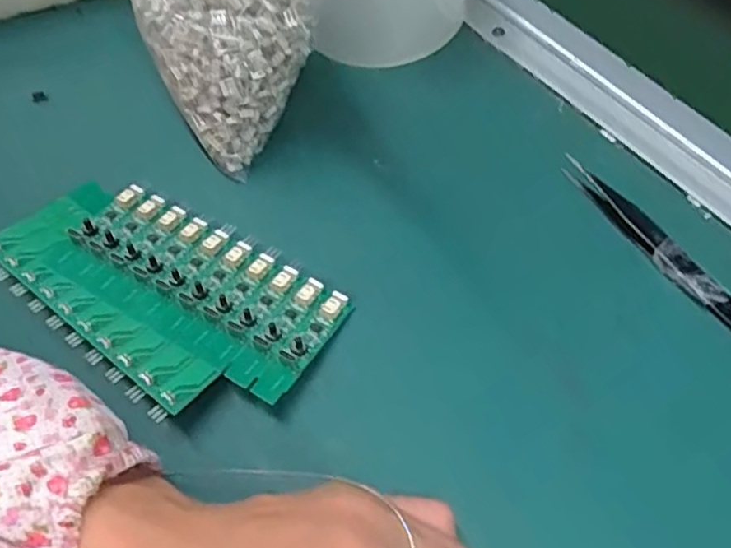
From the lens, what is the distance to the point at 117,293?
30.5cm

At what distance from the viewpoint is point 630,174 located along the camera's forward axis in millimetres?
332

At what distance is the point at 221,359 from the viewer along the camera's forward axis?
285 millimetres

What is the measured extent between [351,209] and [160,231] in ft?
0.407

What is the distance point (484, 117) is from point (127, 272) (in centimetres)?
21.2

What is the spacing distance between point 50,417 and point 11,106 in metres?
0.257

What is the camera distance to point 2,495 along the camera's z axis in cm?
20.2

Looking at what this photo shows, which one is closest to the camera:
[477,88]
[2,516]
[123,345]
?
[2,516]

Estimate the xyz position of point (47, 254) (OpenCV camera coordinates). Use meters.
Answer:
(-0.152, -0.009, 0.318)

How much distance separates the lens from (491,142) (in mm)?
381

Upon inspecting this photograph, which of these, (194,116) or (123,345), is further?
(194,116)

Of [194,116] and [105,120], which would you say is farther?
[105,120]

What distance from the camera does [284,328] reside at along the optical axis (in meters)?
0.298

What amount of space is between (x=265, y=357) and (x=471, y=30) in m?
0.242

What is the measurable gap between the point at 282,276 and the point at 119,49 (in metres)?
0.198

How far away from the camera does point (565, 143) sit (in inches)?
13.97

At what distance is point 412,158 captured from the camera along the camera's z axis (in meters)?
0.391

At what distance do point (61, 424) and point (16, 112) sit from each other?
261 mm

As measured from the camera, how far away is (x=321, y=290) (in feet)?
1.007

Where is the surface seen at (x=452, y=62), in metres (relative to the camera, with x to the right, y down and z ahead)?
(0.051, -0.124, 0.387)

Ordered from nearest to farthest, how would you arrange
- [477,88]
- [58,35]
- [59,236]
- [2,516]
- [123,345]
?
[2,516], [123,345], [59,236], [477,88], [58,35]

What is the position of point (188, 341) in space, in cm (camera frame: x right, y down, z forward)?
(-7.7, 2.9, 29.0)
